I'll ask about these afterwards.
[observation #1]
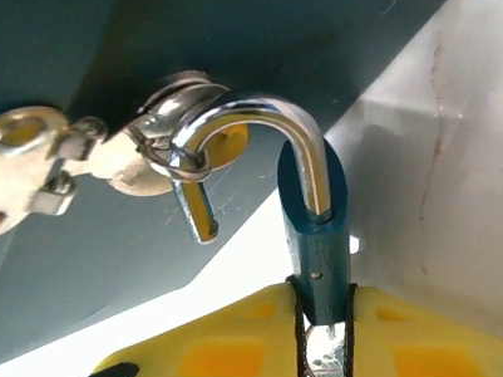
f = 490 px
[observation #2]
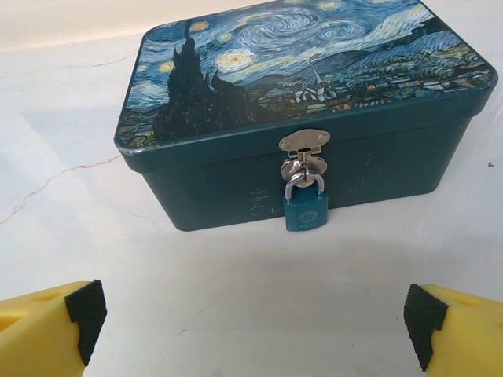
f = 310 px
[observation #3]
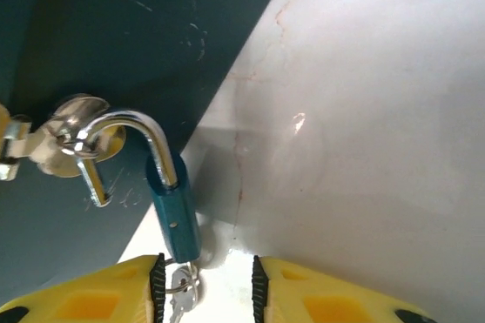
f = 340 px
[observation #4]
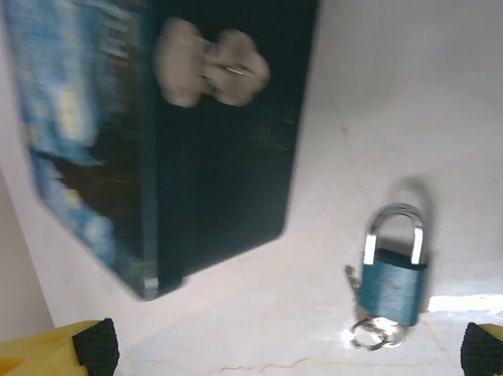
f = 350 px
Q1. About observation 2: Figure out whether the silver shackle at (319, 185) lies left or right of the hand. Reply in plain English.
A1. Right for the silver shackle at (319, 185).

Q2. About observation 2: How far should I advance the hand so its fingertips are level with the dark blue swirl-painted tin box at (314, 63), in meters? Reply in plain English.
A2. 0.095 m.

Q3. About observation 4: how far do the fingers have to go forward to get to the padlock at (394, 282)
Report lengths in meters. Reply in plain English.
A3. 0.039 m along the approach axis.

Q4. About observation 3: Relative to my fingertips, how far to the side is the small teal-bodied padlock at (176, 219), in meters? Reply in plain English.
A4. 0.009 m left, roughly.

